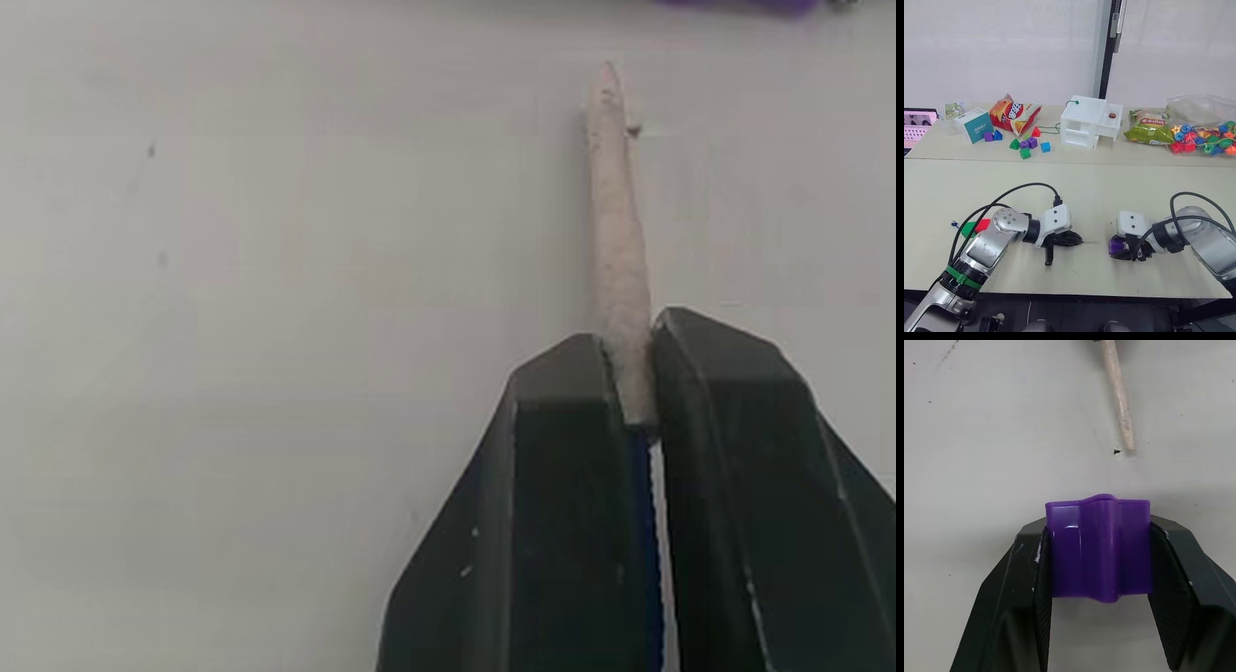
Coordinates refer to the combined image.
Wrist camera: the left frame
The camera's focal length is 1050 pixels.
Between point (185,457) and point (545,590), the one that lies farther from the camera is point (185,457).
Looking through the camera, point (761,57) is about 12.9 cm away.
Along the camera's viewing axis, point (625,60) is 12.9 cm out.
From the viewpoint of this photo, point (558,555) is 6.5 cm away.
Looking through the camera, point (455,580) is about 6.8 cm away.
